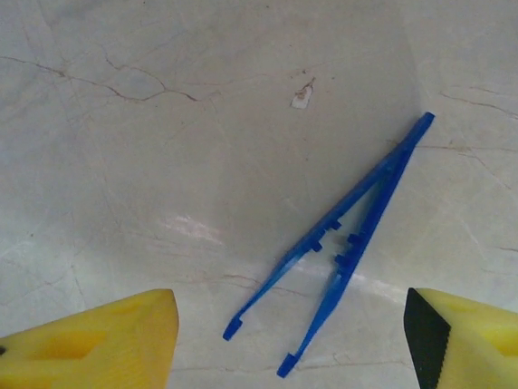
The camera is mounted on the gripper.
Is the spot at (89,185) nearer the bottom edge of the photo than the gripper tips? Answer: No.
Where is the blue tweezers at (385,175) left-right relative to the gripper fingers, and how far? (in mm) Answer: It comes to 31 mm right.
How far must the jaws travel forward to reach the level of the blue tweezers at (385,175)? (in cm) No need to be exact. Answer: Around 4 cm forward.
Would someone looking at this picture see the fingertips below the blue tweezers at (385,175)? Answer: Yes.
